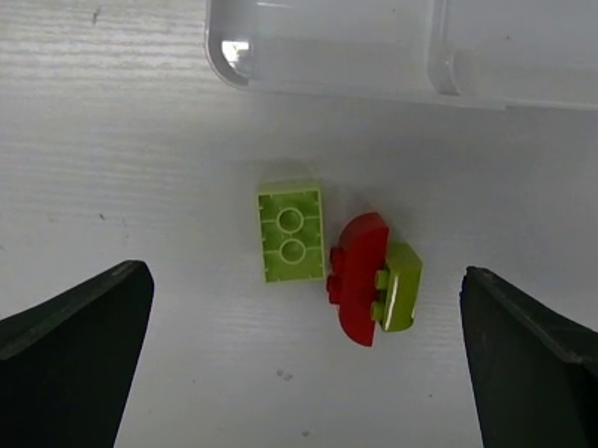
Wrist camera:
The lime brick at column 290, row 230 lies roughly 5.5 in from the fingertips.
